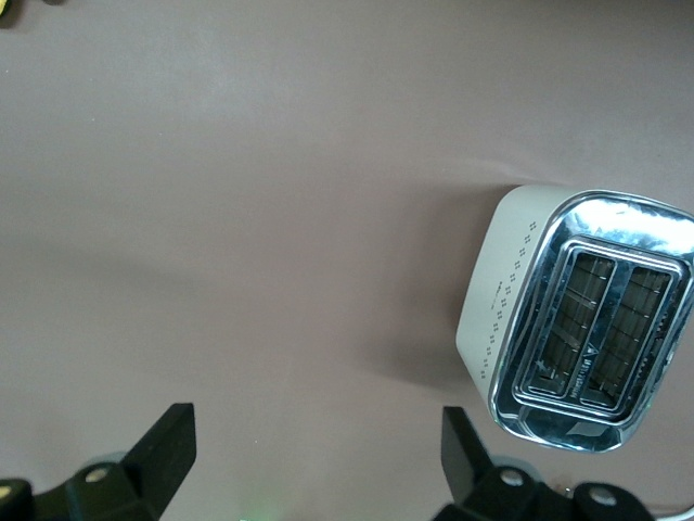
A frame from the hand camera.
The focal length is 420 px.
The Euclidean distance from the spot at pixel (536, 494) to the toaster seen at (577, 320) measures 34.5 cm.
The estimated distance from the spot at pixel (447, 428) to the spot at pixel (258, 20) is 51.7 cm.
Taking depth into account, the spot at pixel (192, 328) and the spot at pixel (555, 24) are 60.0 cm apart.
From the camera, the spot at pixel (258, 20) is more distant than the toaster seen at (577, 320) by 10.1 cm.
The Euclidean distance from the spot at pixel (191, 50) to the spot at pixel (441, 371) measures 52.7 cm.
The spot at pixel (192, 328) has a depth from the camera of 58.1 cm.
Of the spot at pixel (191, 50) and the spot at pixel (447, 428), the camera is farther from the spot at pixel (191, 50).
